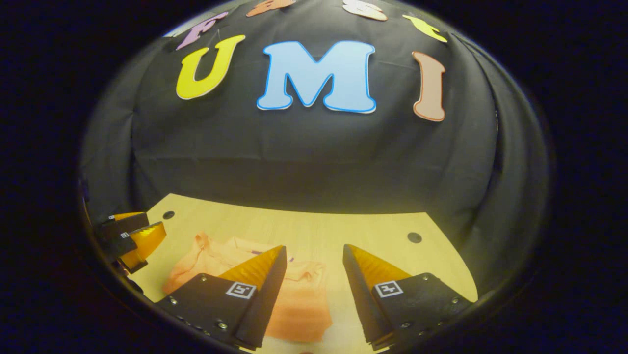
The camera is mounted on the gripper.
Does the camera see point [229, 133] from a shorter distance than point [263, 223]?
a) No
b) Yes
b
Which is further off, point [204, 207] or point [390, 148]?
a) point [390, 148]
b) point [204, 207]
b
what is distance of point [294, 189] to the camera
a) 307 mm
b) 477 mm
b
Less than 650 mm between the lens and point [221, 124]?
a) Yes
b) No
a
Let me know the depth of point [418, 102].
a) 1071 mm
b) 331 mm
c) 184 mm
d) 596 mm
b
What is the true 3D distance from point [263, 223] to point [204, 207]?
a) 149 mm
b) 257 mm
b
